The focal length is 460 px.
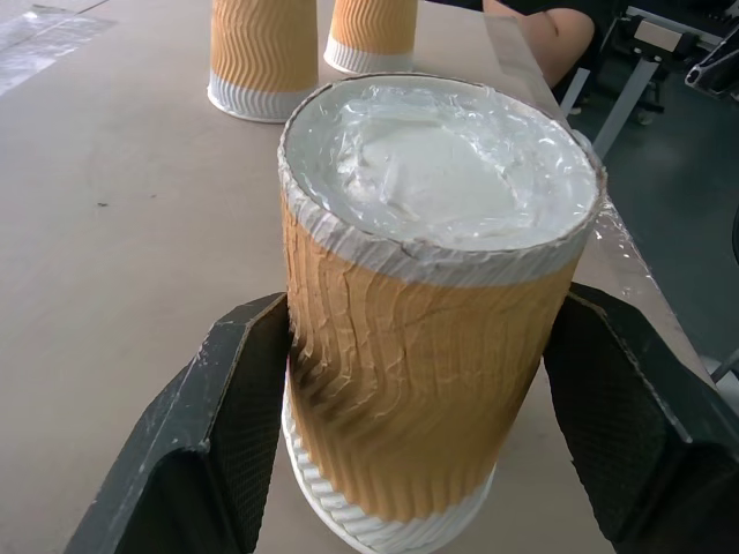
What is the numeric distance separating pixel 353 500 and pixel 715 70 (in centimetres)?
16.6

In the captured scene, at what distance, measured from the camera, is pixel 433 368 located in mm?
70

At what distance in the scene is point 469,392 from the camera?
0.074 meters

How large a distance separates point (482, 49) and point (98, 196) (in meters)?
0.396

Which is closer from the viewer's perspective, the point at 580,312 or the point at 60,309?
the point at 580,312

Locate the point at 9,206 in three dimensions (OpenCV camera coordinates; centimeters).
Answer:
(-15.5, -3.2, 19.2)

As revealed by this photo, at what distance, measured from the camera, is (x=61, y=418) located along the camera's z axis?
130 millimetres

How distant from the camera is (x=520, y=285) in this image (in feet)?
0.217

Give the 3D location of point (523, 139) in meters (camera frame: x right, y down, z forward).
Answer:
(0.030, -0.027, 0.089)

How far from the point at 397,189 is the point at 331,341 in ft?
0.089

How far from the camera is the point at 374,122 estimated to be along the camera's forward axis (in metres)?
0.090

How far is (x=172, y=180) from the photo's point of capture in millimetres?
224

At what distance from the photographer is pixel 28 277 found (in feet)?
0.547

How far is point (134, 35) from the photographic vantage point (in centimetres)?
34.8

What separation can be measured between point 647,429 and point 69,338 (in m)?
0.165

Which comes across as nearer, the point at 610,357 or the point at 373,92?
the point at 610,357

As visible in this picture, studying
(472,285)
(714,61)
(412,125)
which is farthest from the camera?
(714,61)

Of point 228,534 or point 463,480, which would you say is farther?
point 463,480

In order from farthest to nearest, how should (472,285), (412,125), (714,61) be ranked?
1. (714,61)
2. (412,125)
3. (472,285)

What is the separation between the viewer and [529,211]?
73 millimetres

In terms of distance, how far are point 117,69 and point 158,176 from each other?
5.31 inches

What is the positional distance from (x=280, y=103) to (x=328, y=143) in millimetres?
217

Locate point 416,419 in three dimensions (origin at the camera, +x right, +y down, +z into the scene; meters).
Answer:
(0.008, 0.024, 0.076)
